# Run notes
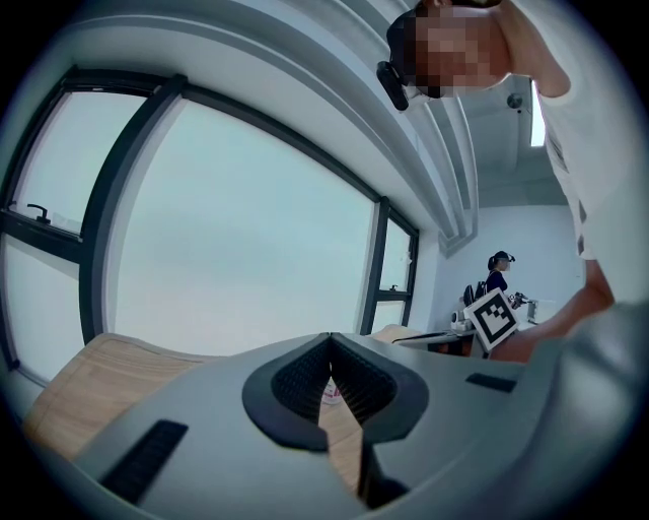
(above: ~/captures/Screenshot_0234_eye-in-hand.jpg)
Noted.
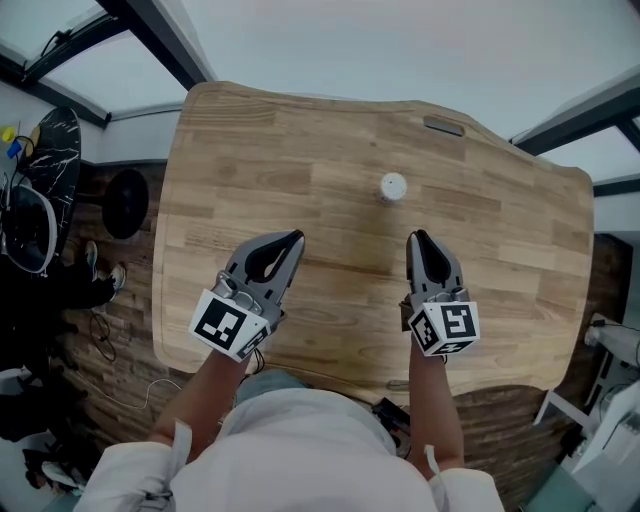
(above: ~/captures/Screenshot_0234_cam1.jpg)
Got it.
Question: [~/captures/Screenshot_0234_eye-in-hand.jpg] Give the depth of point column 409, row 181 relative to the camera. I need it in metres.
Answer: 1.080 m

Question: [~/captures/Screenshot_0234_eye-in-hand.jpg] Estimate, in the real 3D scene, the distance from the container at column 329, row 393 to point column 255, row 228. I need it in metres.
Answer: 0.739 m

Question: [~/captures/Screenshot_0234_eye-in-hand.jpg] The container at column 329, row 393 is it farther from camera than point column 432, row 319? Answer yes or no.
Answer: no

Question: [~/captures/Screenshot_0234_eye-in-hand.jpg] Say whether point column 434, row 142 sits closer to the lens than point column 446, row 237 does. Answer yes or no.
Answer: yes

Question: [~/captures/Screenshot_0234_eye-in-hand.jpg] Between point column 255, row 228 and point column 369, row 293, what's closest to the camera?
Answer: point column 255, row 228

